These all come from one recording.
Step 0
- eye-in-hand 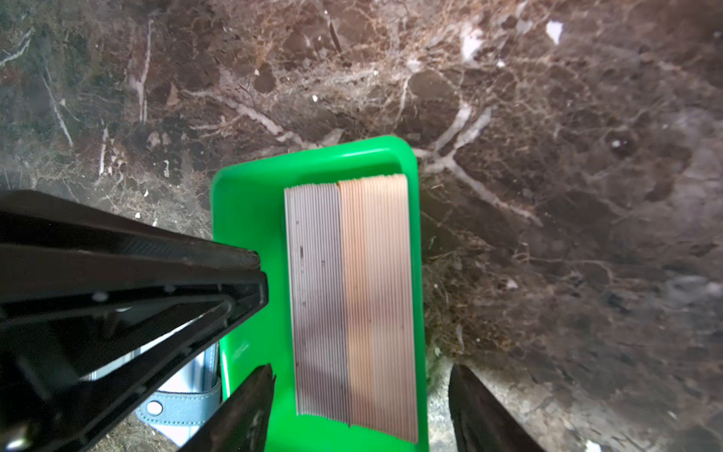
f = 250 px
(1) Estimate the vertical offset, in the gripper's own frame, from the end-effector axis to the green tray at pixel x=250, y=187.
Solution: 2.1 inches up
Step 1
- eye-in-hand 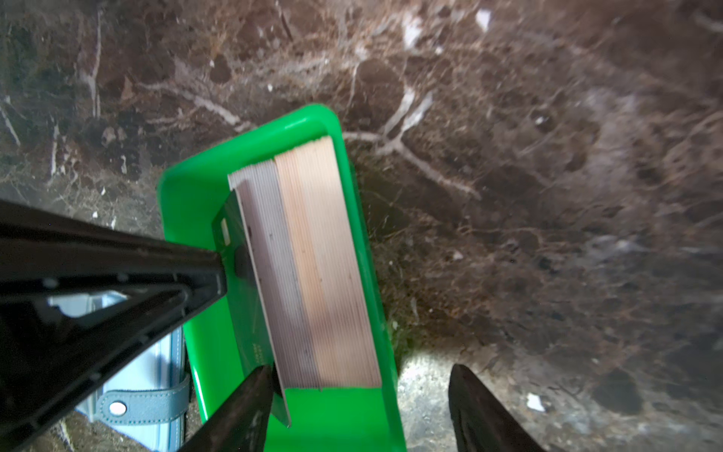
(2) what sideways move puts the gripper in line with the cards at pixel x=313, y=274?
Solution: 0.6 inches left
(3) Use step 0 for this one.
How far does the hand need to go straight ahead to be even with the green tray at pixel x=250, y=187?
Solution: 2.1 inches
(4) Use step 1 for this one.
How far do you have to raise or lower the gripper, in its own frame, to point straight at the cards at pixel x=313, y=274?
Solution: 1.3 inches up
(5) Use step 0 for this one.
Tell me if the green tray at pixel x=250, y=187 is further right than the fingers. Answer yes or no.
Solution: no
